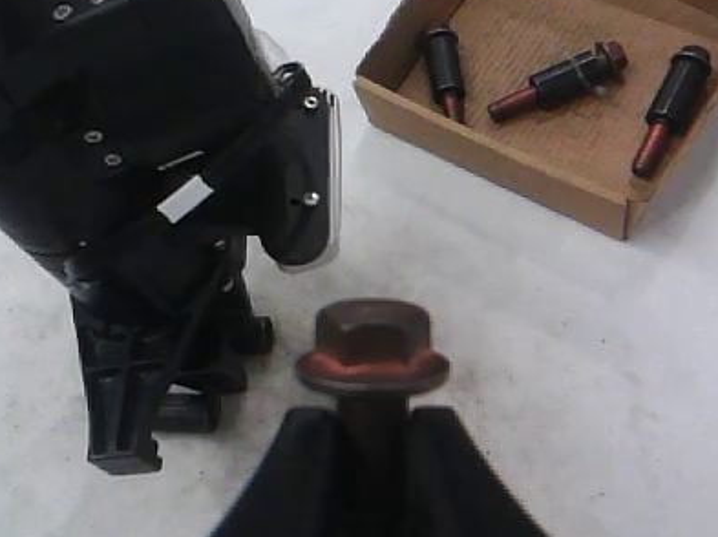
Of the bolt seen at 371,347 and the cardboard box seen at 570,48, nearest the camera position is the bolt.
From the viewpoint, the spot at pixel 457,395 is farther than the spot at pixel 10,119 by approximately 159 mm.
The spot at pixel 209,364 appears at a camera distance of 398 mm.
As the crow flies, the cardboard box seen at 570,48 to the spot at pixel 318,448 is 415 mm.
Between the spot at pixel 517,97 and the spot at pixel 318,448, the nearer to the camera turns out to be the spot at pixel 318,448.
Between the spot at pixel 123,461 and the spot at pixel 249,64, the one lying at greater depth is the spot at pixel 123,461.
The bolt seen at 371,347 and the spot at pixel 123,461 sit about 231 mm from each other.
